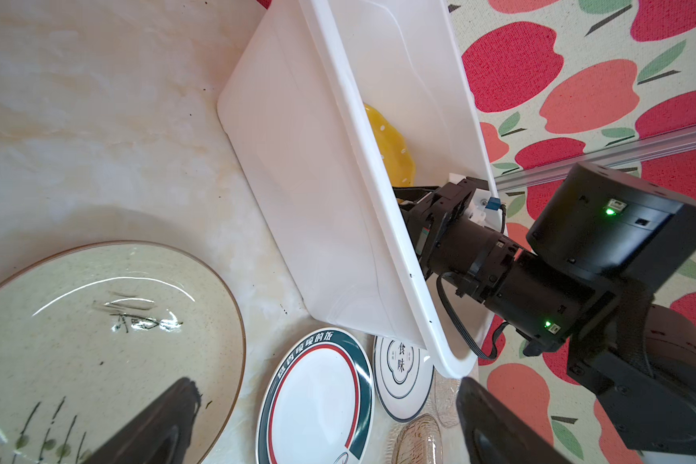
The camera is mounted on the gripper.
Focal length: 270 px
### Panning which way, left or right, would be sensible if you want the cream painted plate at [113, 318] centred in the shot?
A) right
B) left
B)

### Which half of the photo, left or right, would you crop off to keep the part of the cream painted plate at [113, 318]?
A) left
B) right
B)

